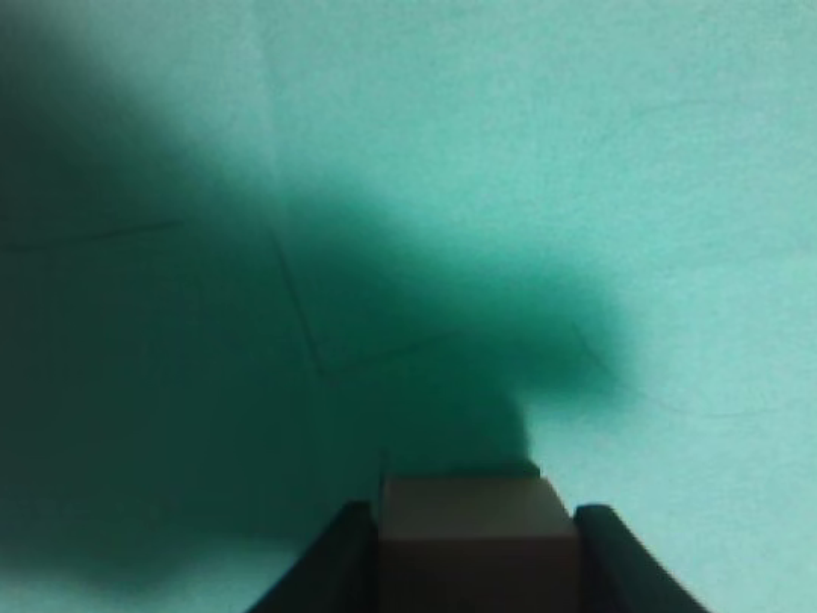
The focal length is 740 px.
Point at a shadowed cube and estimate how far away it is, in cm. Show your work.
Location: (480, 551)
Opposite edges: (382, 601), (579, 599)
Size in the image = √((579 − 382)² + (601 − 599)²) = 197 px
Physical size ≈ 2.7 cm
Depth = focal length × physical size / size in the image = 740 × 2.7 / 197 = 10.1 cm
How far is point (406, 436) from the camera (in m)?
0.138
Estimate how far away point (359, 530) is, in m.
0.104
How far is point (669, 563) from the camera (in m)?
0.144
